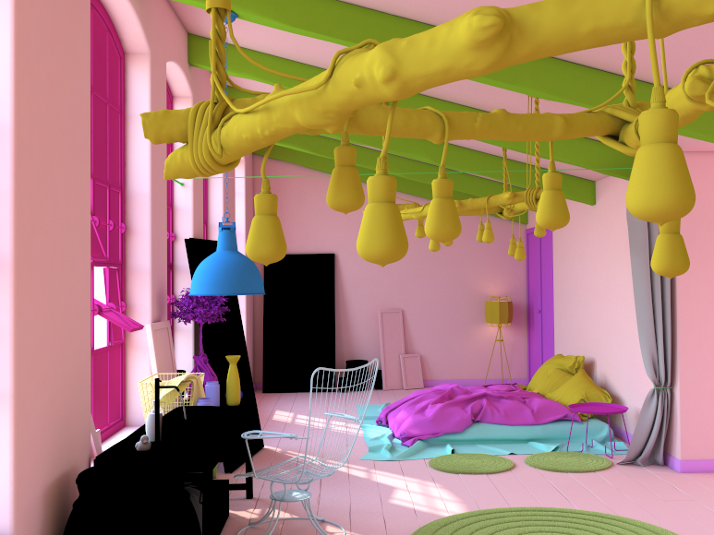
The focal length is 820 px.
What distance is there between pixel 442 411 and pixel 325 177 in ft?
18.5

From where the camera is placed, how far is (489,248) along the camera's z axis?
1346 centimetres

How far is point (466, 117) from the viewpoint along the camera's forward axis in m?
2.28

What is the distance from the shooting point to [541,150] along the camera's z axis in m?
7.76

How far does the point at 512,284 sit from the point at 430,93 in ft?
21.0

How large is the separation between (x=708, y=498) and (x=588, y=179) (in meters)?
4.33

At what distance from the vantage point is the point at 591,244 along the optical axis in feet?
32.7

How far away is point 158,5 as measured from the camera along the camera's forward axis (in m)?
6.46

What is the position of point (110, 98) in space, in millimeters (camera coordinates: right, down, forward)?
(-1767, -1215, 5883)

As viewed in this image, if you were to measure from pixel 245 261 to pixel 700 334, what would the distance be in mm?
4347

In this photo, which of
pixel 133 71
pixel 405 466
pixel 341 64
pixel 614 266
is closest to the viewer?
pixel 341 64

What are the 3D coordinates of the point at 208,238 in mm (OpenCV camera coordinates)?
(-1813, -356, 10019)

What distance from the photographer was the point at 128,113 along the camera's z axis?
6.20 meters

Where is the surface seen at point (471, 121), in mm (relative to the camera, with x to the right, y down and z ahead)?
(320, -409, 2278)

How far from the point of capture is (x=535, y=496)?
6.69m

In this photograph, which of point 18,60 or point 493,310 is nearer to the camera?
point 18,60

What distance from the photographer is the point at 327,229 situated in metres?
13.4

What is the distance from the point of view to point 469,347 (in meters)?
13.4

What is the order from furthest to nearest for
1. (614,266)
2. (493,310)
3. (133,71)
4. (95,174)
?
(493,310)
(614,266)
(133,71)
(95,174)

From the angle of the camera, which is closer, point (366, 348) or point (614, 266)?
point (614, 266)

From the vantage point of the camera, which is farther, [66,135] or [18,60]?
[66,135]

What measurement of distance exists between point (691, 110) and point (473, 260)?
11.7 meters

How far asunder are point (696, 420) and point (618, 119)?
5760 millimetres
